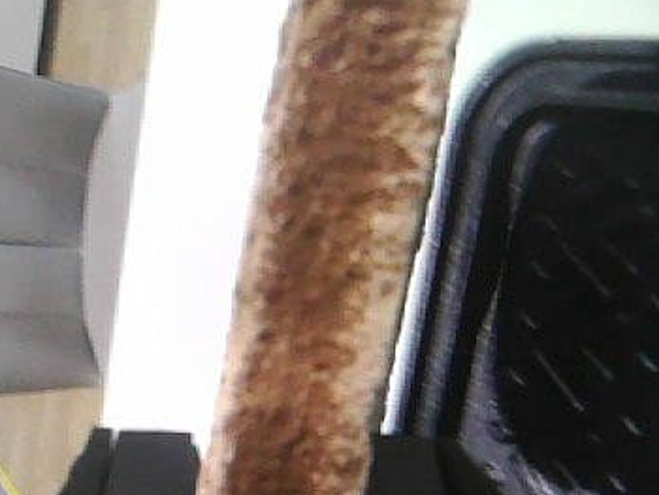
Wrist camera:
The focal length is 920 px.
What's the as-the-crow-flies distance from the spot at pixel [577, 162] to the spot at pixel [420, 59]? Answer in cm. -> approx. 13.8 cm
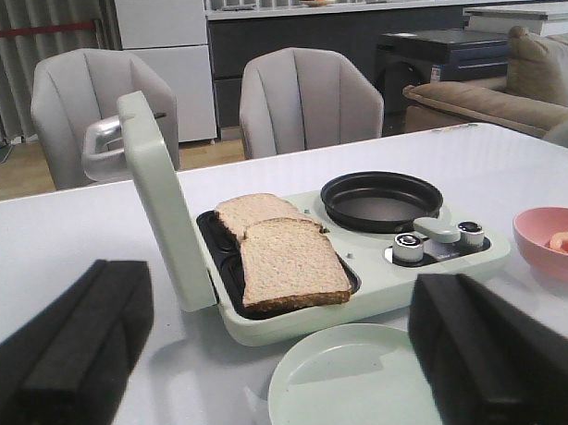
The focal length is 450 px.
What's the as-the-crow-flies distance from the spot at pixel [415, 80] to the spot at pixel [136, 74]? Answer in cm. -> approx. 130.7 cm
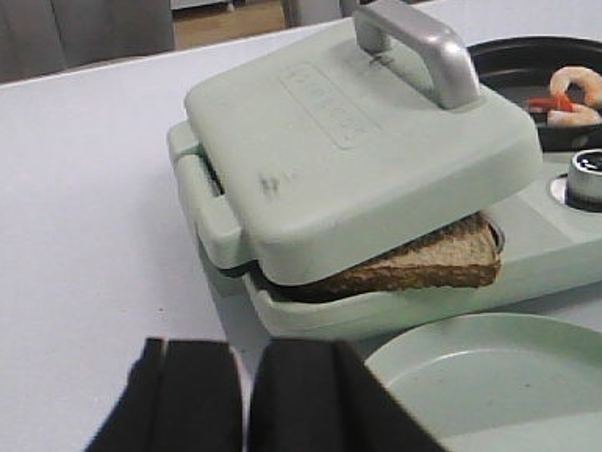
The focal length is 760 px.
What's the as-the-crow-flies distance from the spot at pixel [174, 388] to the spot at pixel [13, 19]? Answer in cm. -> approx. 166.4 cm
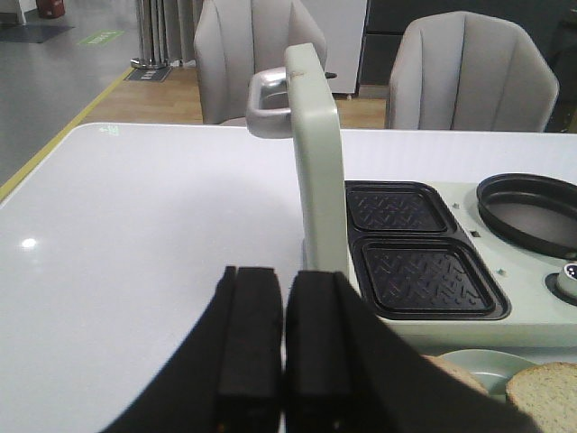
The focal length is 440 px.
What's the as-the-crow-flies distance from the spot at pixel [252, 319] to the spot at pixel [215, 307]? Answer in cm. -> approx. 0.9 cm
